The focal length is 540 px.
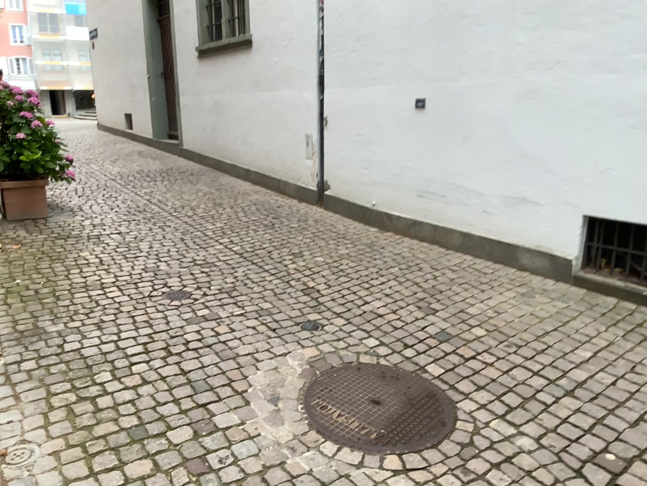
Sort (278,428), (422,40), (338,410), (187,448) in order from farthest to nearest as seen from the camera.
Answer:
(422,40) > (338,410) > (278,428) > (187,448)

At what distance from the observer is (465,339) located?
3176 mm

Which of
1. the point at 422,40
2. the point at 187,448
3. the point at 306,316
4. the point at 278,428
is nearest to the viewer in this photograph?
the point at 187,448

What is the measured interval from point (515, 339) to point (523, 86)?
1862 millimetres

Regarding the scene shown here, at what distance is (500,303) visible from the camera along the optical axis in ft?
11.7

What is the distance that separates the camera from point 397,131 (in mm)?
4910

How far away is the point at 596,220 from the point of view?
3713 mm

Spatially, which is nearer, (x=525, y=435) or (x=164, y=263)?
(x=525, y=435)

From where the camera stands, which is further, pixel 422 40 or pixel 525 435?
pixel 422 40

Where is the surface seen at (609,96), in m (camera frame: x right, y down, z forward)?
(1.85, -0.93, 3.41)

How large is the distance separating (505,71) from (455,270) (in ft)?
5.01

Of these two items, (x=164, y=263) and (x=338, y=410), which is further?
(x=164, y=263)

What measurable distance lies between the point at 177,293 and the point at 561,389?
97.1 inches

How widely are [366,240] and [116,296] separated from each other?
2.24m

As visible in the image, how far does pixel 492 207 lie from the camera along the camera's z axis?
167 inches

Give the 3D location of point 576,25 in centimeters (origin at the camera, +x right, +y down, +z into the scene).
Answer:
(169, -142, 352)

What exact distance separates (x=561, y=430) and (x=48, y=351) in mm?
2570

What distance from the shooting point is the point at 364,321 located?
11.2ft

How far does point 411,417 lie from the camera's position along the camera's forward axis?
248 centimetres

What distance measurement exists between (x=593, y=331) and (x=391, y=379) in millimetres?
1307

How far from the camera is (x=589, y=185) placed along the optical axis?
3.61 m

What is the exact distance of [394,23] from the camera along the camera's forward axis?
4730 mm

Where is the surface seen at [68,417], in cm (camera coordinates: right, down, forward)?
(-108, 76, 233)
